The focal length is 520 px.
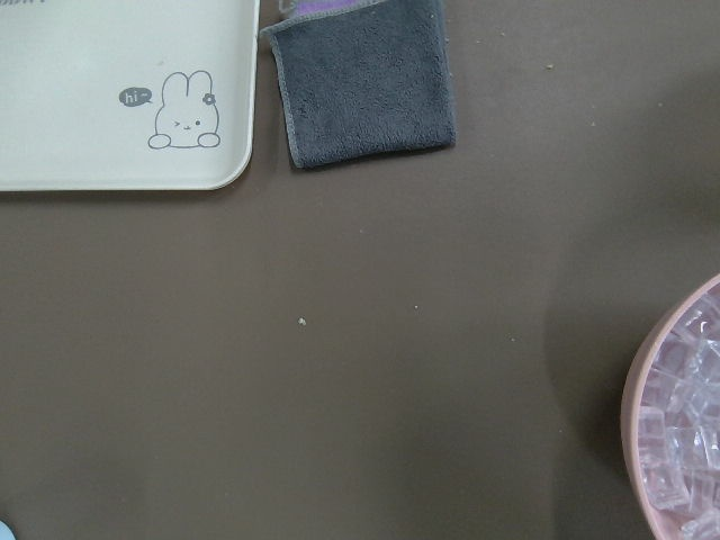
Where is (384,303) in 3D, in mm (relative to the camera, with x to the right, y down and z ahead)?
(16, 25, 373)

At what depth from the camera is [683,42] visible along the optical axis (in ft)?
1.184

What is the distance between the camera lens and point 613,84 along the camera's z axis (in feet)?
1.198

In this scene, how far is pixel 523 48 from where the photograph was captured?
0.377 metres

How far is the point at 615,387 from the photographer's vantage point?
0.345m

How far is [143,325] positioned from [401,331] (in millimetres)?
197

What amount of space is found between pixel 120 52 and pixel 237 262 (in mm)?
204

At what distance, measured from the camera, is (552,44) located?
0.374 m

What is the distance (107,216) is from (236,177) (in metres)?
0.113

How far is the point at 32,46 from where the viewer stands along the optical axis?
0.439 m

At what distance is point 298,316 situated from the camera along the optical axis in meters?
0.381

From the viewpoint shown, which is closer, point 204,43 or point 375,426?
point 375,426

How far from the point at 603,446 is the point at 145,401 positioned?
0.326 m

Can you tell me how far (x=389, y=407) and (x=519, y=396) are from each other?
3.49 inches

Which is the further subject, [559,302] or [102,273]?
[102,273]

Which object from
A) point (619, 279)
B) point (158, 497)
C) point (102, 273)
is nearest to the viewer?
point (619, 279)

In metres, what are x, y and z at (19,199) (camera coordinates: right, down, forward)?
(-0.281, -0.056, 0.427)

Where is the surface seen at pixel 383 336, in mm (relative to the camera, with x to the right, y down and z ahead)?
(15, 49, 371)

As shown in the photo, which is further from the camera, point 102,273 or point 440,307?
point 102,273

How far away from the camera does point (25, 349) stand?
1.351 feet

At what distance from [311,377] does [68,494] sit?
20.9 cm

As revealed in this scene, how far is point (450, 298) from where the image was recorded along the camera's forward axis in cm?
36.7

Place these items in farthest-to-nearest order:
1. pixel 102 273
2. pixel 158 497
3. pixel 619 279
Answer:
pixel 102 273, pixel 158 497, pixel 619 279
